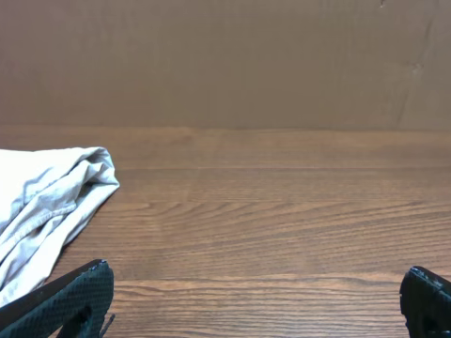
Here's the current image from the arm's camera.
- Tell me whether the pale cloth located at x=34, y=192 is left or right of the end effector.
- Left.
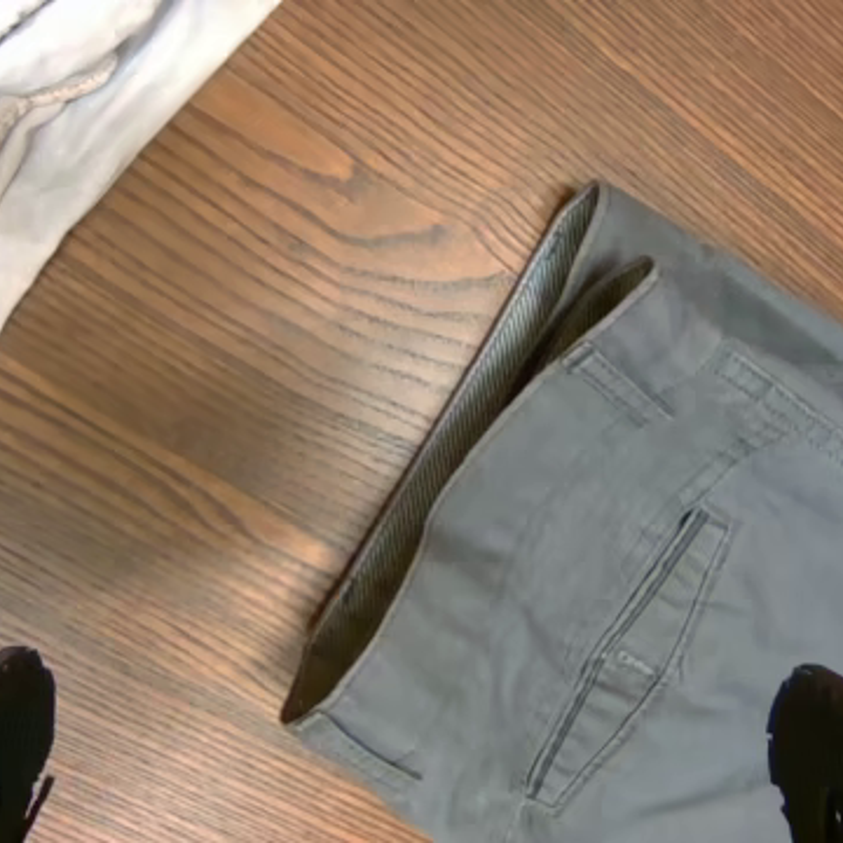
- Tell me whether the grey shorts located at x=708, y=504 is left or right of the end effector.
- Right.
